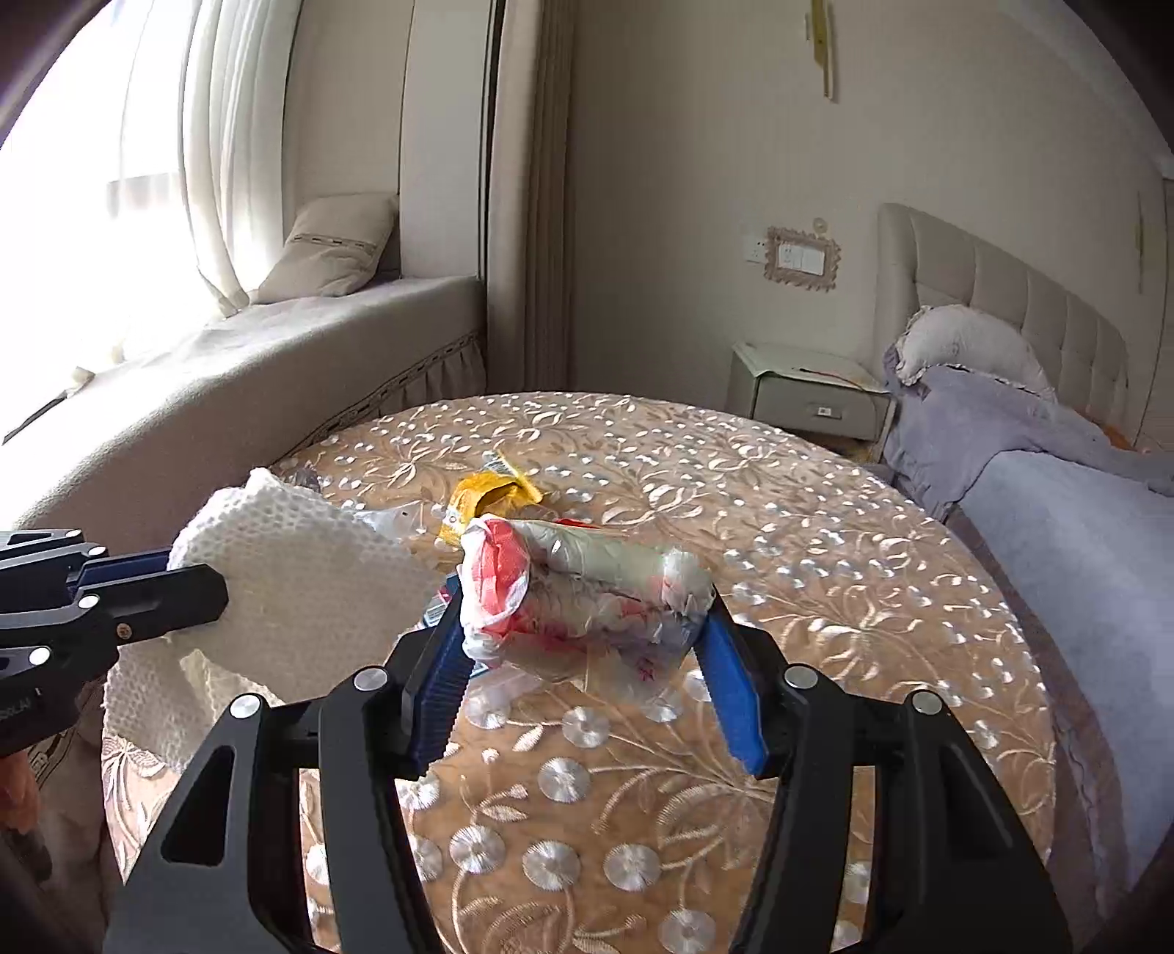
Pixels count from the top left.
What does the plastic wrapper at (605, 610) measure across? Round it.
Something like 3 centimeters.
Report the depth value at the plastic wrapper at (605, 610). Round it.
The depth is 9 centimeters.
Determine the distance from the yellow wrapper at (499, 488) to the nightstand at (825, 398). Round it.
They're about 115 centimeters apart.
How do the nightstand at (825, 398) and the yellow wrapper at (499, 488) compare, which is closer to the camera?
The closer one is the yellow wrapper.
